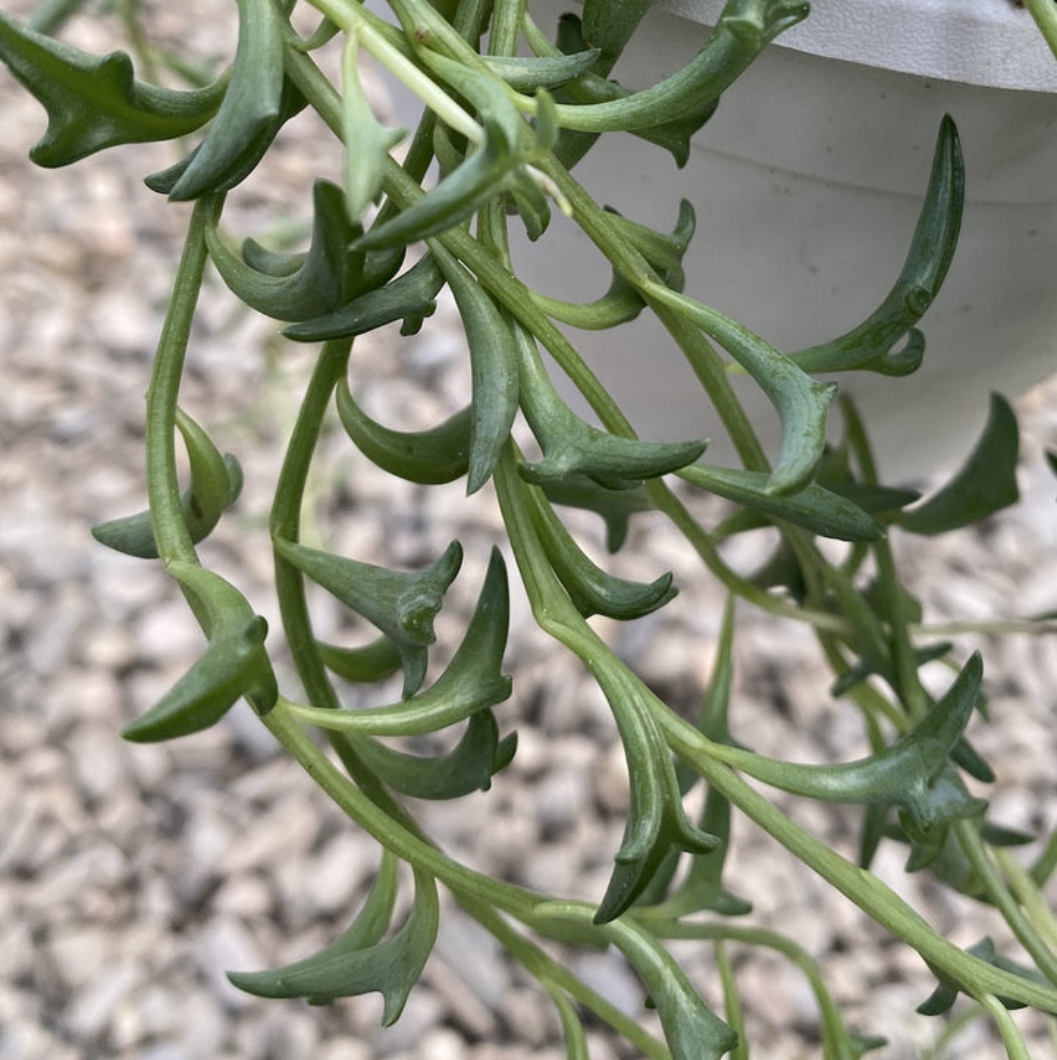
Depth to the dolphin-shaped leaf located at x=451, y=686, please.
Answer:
241 millimetres.
